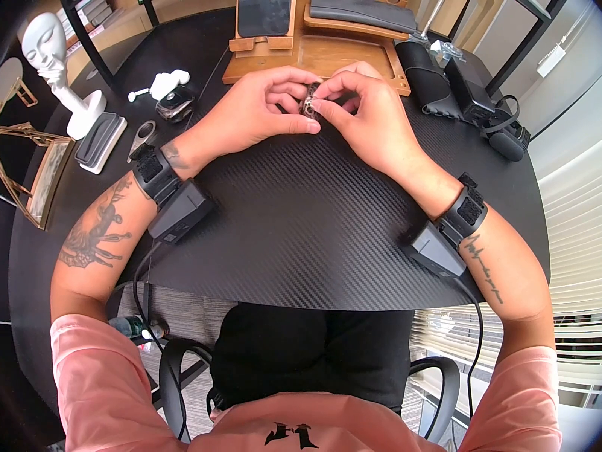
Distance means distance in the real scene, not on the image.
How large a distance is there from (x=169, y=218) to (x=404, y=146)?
0.745ft

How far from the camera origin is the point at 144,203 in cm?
19.3

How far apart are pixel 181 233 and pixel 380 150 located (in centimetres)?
20.8

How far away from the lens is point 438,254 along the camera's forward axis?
18.8 centimetres

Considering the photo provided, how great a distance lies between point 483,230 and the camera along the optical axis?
17.2cm

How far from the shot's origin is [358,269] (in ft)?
0.785

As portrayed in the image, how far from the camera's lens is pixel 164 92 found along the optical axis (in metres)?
0.266

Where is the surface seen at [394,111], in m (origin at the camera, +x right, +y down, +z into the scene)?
(0.084, -0.105, 0.179)

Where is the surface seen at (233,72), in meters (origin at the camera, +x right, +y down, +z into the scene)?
(-0.101, -0.220, 0.272)

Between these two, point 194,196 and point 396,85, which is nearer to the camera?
point 194,196

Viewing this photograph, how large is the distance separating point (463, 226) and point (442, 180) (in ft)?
0.161

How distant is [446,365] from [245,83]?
0.569m

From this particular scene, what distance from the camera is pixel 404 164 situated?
0.191 meters

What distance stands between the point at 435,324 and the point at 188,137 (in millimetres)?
1146

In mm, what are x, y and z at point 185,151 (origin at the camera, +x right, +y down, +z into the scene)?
(-114, -72, 197)

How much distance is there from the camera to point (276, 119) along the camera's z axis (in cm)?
21.1

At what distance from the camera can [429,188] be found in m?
0.188

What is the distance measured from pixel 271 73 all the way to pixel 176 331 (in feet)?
3.562

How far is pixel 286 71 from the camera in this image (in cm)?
20.6
